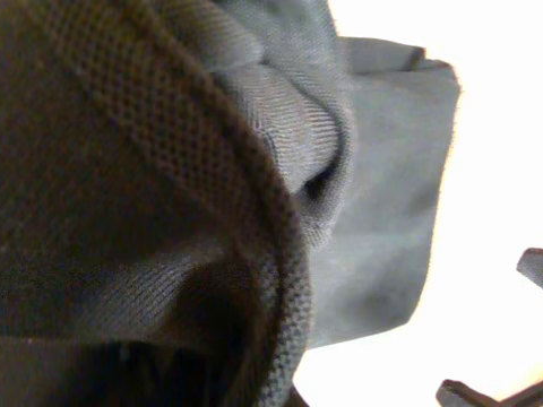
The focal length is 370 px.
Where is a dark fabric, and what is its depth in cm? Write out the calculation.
Position in the image: (369, 267)
Opposite edges: (362, 336), (403, 45)
Apparent span = sqrt((403 - 362)^2 + (336 - 45)^2) = 294 px
Actual span: about 18.4 cm
Distance from the camera = focal length * actual span / apparent span = 370 * 18.4 / 294 = 23.2 cm
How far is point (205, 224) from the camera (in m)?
0.064
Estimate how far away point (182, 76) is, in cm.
6.1
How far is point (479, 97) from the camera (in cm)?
21.7
